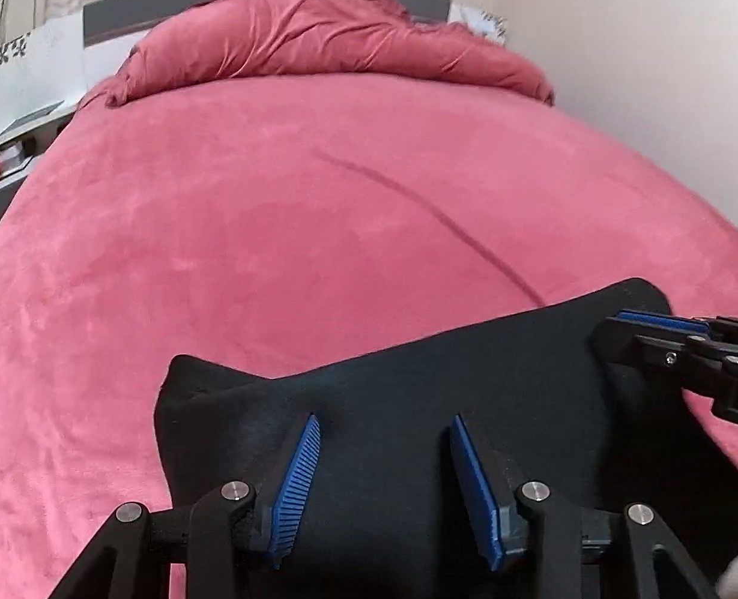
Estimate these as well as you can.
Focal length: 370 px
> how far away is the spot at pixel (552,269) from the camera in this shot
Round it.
31 cm.
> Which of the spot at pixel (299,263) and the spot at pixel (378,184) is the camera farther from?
The spot at pixel (378,184).
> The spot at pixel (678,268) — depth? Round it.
37 cm.
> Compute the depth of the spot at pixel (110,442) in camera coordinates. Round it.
15 cm.
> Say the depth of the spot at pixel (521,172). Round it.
47 cm.
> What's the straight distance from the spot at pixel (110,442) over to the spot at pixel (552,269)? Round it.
37 cm.
